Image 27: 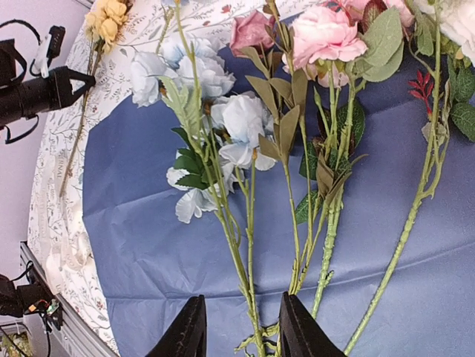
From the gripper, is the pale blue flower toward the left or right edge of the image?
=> left
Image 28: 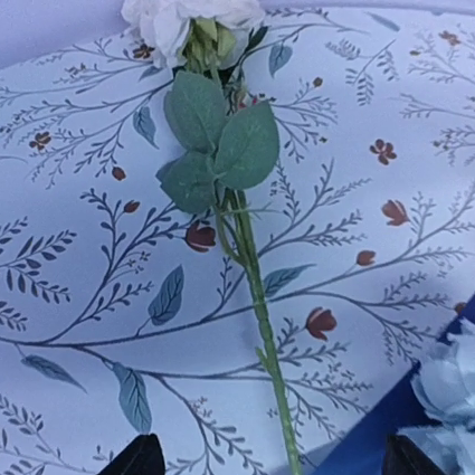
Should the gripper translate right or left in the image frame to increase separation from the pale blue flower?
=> left
